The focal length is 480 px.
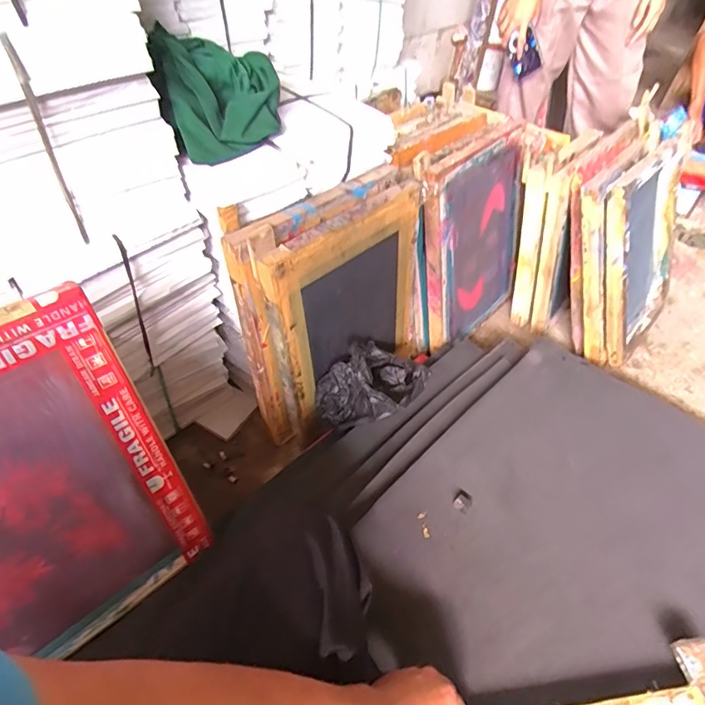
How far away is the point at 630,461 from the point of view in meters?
0.827

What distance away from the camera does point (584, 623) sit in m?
0.652

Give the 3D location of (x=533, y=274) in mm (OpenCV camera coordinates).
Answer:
(437, -188, 1154)

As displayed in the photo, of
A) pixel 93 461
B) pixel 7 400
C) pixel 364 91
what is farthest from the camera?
pixel 364 91

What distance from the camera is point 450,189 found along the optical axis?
3.009 feet

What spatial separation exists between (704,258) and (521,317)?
72.4cm

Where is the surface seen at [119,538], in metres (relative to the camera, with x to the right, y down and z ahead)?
(-0.308, 0.245, 0.630)

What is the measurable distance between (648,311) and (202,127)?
46.55 inches

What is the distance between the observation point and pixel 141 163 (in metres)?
0.640

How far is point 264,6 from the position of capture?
83.9 cm

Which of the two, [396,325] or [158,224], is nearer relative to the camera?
[158,224]

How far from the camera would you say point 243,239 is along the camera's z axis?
0.693 meters

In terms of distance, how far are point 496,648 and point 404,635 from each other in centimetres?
12.2

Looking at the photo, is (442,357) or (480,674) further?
(442,357)

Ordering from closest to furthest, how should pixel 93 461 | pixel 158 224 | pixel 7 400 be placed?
pixel 7 400 < pixel 93 461 < pixel 158 224

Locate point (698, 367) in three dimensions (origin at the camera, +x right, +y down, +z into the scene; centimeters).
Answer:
(85.9, 3.8, 118.3)

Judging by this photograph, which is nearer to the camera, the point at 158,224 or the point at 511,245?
the point at 158,224

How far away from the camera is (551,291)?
1151mm

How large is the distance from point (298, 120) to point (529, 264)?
65.7 centimetres

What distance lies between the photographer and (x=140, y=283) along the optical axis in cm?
73.7

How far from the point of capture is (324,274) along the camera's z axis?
77.3 cm

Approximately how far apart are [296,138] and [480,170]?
1.334 ft

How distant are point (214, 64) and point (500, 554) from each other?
851mm
